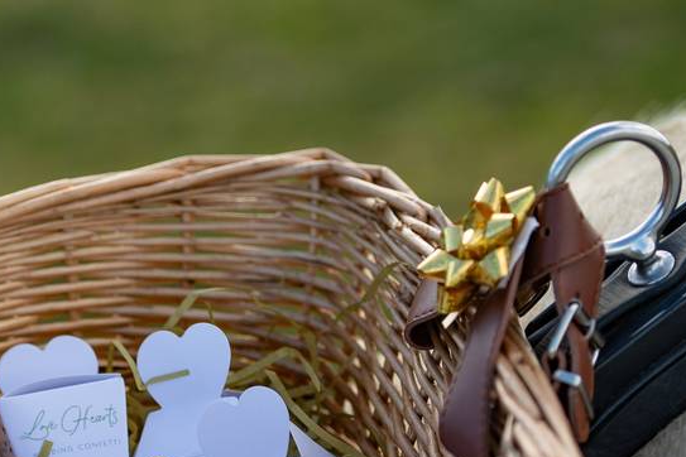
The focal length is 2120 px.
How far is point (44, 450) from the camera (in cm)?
102.8
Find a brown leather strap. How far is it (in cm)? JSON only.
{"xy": [494, 313], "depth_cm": 89.0}
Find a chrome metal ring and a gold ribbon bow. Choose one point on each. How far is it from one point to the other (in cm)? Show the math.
Chrome metal ring: at (670, 181), depth ≈ 90.2 cm
Gold ribbon bow: at (478, 245), depth ≈ 89.7 cm
Offset across the image ≈ 8.7 cm
Depth offset = 90.2 − 89.7 = 0.5 cm
Straight-line distance = √(offset across the image² + depth offset²) = √(8.7² + 0.5²) = 8.7 cm
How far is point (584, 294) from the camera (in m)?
0.88
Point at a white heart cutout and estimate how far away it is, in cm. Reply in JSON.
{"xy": [44, 362], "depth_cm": 106.2}
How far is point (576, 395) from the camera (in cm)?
86.5
